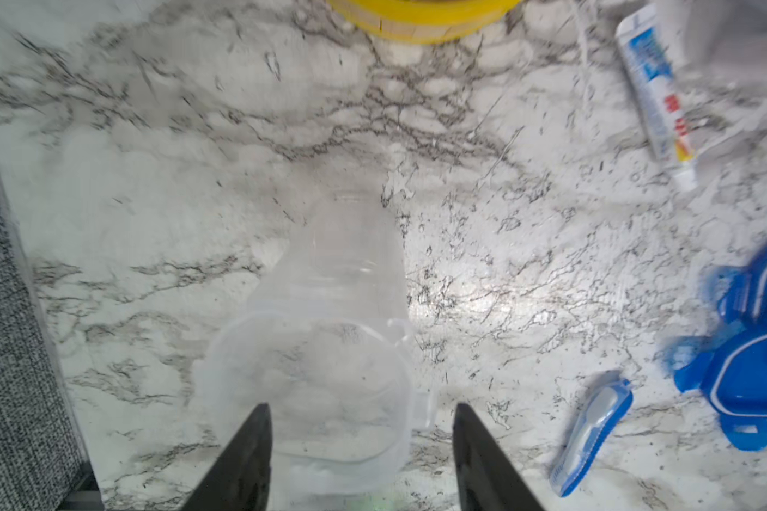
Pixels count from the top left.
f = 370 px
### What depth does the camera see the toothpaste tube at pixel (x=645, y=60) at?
0.207 meters.

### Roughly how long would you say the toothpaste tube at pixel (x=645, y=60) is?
0.109 meters.

